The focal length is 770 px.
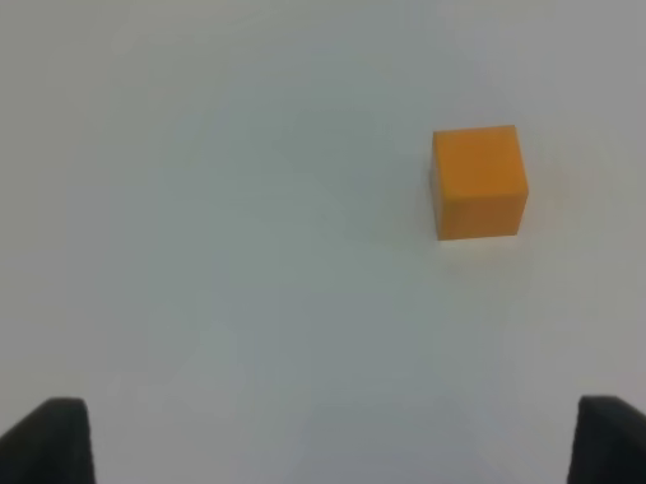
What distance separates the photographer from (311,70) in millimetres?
459

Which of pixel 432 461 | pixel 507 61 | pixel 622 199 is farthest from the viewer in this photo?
pixel 507 61

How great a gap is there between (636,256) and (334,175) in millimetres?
158

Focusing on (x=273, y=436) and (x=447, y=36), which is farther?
(x=447, y=36)

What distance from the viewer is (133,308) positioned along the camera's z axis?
39.0 cm

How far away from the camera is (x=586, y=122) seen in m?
0.426

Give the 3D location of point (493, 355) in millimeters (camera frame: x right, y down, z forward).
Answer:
(80, 53, 365)

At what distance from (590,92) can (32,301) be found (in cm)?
32.1

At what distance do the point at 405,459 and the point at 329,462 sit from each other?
3.4cm

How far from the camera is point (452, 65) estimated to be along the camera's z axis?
453 millimetres

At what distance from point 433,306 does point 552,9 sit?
0.210 meters

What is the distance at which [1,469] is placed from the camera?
0.090m

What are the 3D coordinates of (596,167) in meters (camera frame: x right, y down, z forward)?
(0.144, -0.039, 0.412)

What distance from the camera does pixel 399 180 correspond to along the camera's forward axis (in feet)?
1.369

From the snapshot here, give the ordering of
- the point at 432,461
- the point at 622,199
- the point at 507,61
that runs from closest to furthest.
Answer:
the point at 432,461
the point at 622,199
the point at 507,61

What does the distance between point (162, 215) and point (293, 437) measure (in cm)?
14.1

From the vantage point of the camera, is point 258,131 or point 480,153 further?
point 258,131

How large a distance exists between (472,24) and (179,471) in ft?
0.994

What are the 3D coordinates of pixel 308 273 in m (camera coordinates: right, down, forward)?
(-0.007, 0.016, 0.394)

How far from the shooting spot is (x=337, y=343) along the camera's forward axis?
374mm

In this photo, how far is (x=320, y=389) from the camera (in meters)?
0.363

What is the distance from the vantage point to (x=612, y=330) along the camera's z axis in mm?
368
